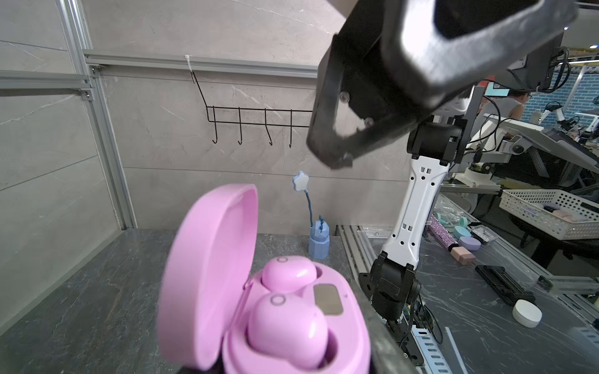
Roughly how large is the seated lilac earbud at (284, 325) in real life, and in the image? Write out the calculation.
Physical span ≈ 2.0 cm
Edge pixels: (250, 312), (327, 343)
Span in the image = sqrt((327 - 250)^2 + (343 - 312)^2) = 83 px
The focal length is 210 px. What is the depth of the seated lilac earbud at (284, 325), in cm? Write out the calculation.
Distance = focal length * physical span / span in the image = 210 * 2.0 / 83 = 5.1 cm
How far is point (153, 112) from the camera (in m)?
0.617
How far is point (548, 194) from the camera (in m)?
1.041
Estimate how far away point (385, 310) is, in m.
0.438
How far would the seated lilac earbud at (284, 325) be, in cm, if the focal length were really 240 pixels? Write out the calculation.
Distance = focal length * physical span / span in the image = 240 * 2.0 / 83 = 5.8 cm
